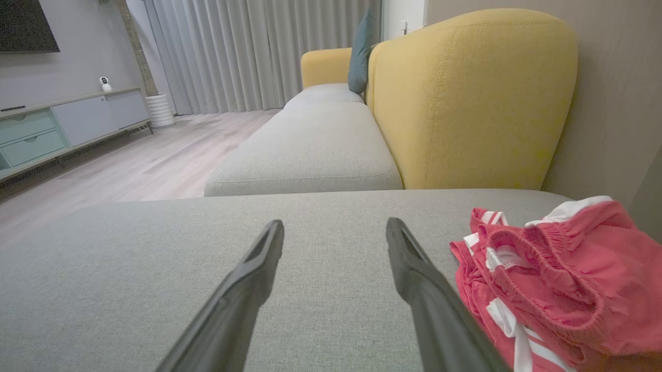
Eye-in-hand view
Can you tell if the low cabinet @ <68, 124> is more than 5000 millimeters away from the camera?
no
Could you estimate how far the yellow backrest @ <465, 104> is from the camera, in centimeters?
It's 50.6 centimeters away.
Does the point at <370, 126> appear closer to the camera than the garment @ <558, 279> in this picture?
no
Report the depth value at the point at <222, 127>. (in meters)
It's 2.860 meters away.
